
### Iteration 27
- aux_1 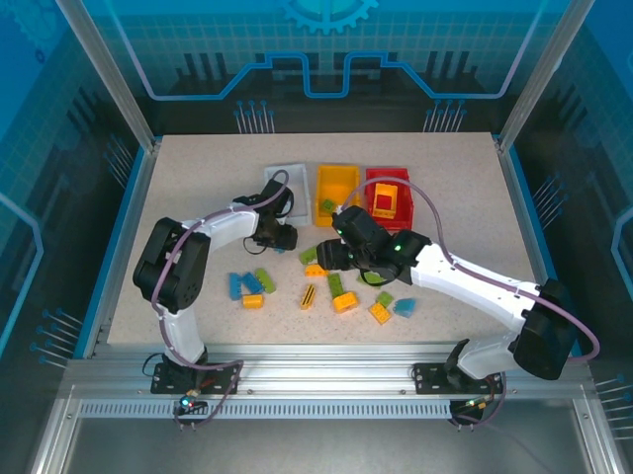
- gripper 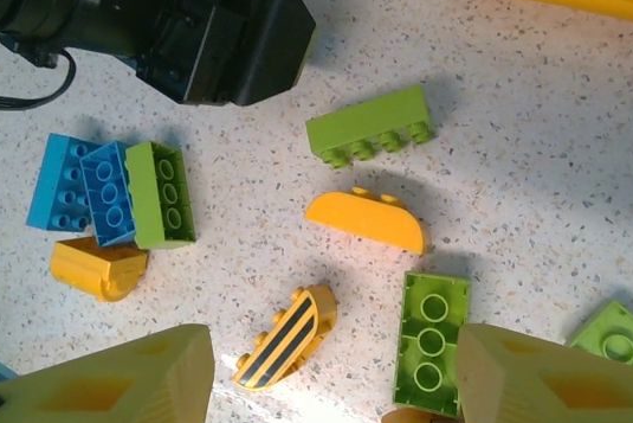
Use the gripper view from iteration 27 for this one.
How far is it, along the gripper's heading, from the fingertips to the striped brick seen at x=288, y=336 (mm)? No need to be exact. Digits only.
105

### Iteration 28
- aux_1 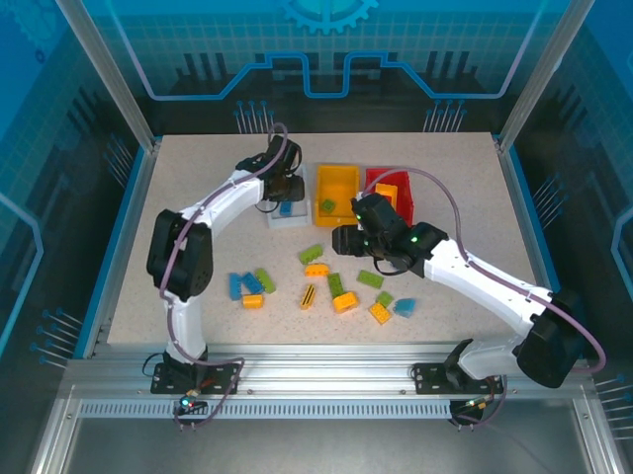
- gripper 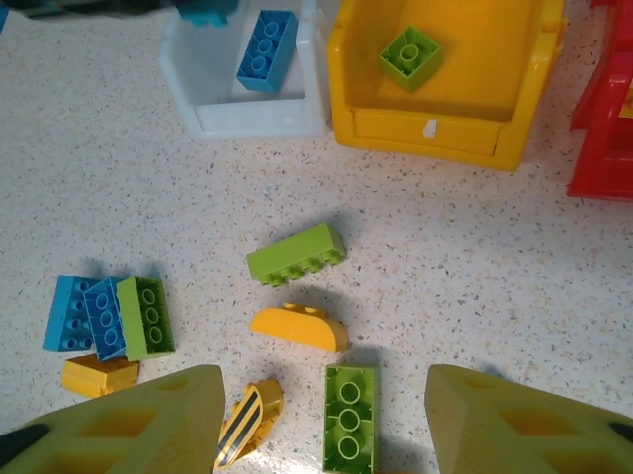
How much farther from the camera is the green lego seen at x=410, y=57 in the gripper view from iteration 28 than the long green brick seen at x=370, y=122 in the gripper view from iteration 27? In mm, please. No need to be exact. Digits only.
43
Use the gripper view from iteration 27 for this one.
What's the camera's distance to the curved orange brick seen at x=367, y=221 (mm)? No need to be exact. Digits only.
230
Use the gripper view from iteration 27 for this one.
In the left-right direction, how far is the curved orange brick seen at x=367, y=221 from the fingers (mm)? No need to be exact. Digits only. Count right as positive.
+18
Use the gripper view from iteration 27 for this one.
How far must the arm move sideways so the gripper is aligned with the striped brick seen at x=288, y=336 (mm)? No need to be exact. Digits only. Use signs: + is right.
-22
